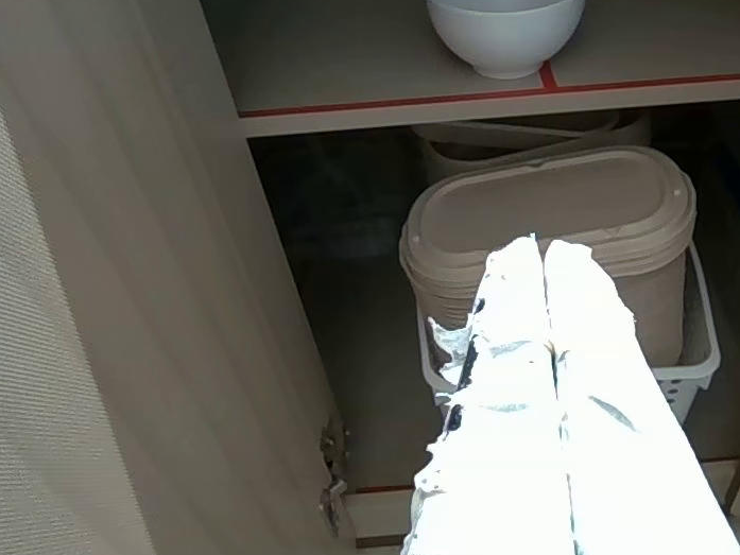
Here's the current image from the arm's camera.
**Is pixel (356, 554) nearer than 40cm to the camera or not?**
No

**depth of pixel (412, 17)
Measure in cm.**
59.5

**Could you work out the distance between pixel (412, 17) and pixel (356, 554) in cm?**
56.7

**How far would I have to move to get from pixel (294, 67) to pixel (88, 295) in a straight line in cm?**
30.7

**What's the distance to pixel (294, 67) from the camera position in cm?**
55.7

